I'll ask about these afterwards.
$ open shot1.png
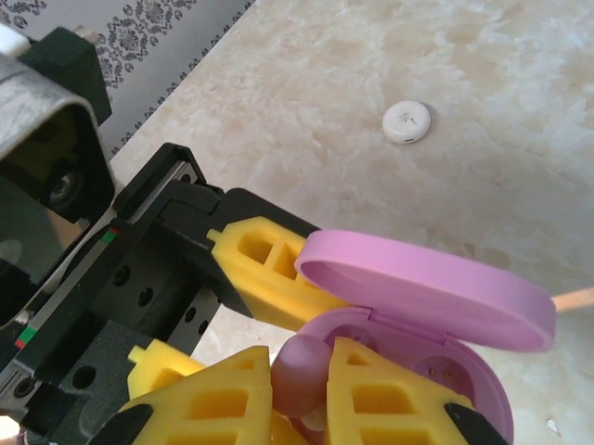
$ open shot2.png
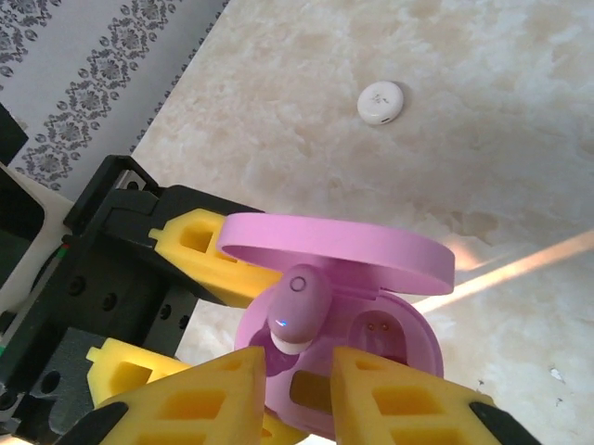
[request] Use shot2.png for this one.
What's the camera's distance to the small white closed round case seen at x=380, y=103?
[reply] Around 38.7 cm.
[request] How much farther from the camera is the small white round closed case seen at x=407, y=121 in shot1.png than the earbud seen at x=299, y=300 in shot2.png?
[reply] 28.8 cm.
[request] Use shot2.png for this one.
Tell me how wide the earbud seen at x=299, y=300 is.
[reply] Around 2.0 cm.
